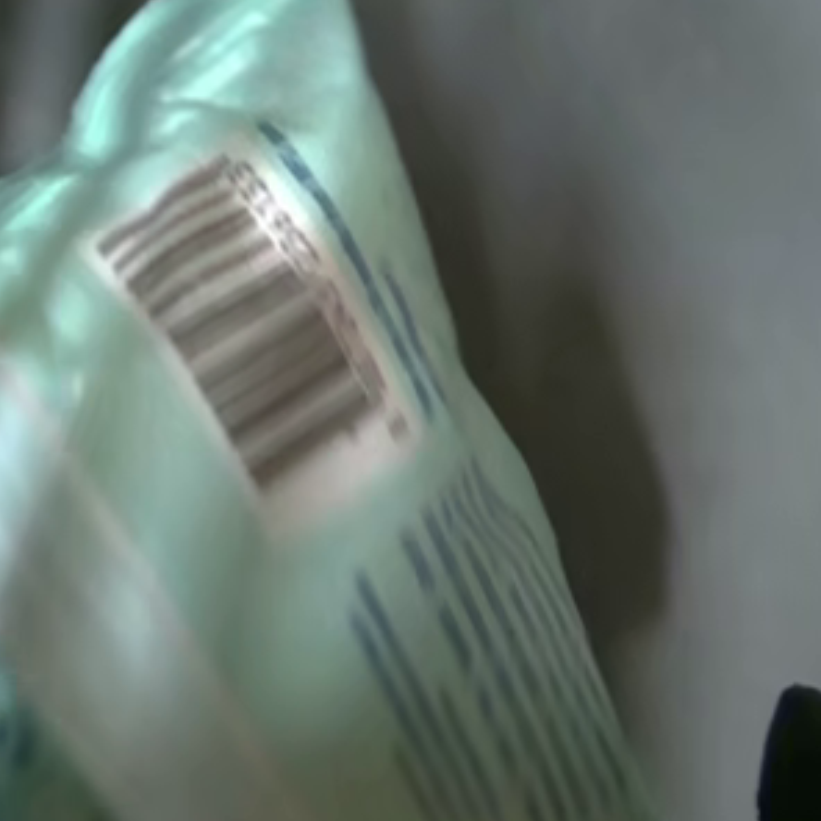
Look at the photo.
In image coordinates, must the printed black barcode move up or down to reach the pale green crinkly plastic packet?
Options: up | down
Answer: down
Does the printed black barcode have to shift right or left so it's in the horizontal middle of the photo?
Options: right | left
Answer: right
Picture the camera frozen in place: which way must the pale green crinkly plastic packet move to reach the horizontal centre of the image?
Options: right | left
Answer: right
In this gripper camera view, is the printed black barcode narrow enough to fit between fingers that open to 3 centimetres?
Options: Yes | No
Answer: Yes
